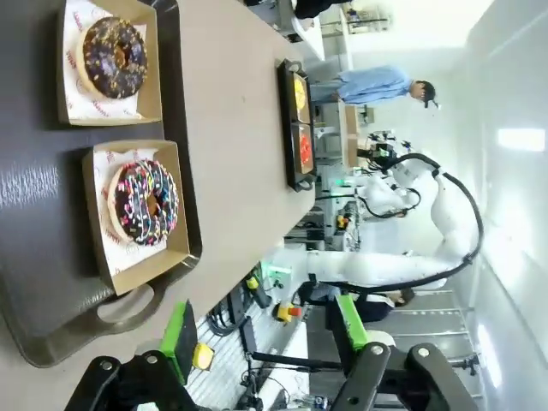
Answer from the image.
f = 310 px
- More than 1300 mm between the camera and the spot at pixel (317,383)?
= yes
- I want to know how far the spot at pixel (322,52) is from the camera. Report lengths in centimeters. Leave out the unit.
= 156.7
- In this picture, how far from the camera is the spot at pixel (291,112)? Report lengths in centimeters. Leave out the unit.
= 82.6
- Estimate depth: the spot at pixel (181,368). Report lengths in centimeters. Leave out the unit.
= 10.2
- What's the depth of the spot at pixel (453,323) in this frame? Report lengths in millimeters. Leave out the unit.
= 3727
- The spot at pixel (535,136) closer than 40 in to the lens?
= no
